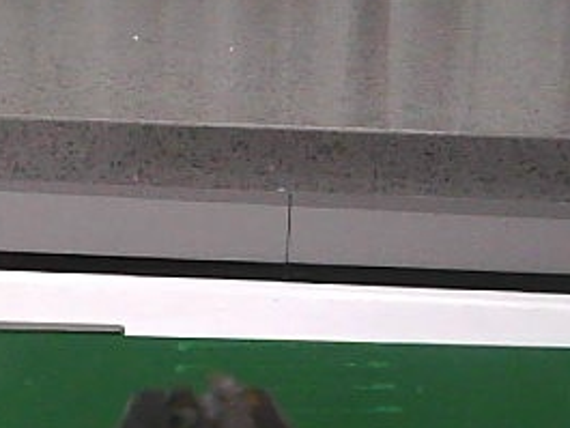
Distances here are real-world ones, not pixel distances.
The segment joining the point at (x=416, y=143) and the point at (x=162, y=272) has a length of 17.1 centimetres.
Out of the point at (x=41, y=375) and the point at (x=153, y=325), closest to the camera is the point at (x=41, y=375).
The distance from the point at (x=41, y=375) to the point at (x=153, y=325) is 18.8 centimetres.
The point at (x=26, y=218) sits 62.6 centimetres from the camera.
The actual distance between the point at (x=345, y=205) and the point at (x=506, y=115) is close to 10.7 centimetres.
